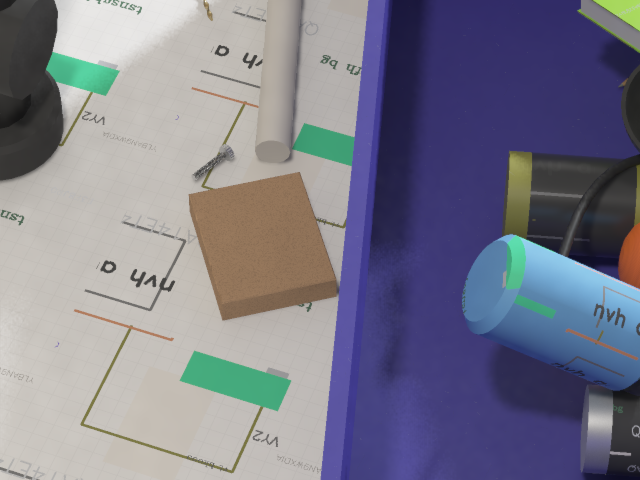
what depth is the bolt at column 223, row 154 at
5.5 feet.

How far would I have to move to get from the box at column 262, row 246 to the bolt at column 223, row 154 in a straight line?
0.3 feet.

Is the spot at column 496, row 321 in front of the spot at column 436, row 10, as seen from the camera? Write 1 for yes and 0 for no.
1

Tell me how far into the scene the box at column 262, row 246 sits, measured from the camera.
5.3 feet.

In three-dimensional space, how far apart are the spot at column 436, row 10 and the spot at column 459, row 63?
0.2 feet.

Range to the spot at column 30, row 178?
5.5 feet.

